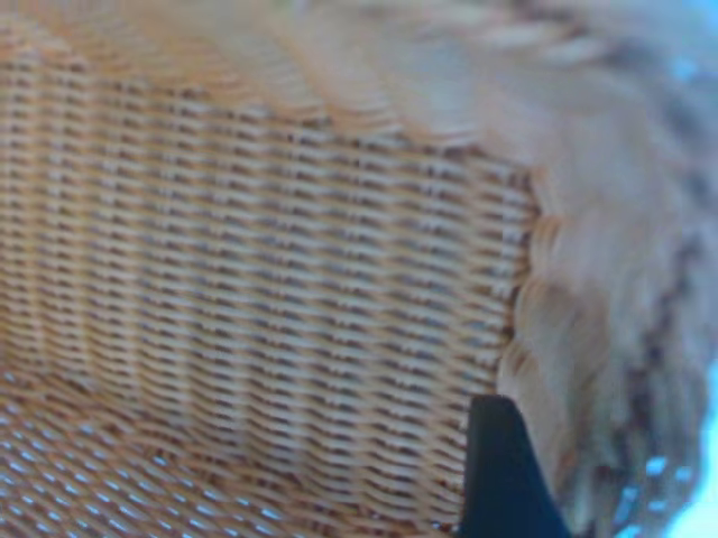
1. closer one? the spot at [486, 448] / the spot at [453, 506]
the spot at [486, 448]
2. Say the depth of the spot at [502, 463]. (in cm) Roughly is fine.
about 10 cm
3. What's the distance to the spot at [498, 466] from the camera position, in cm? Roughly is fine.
about 10 cm
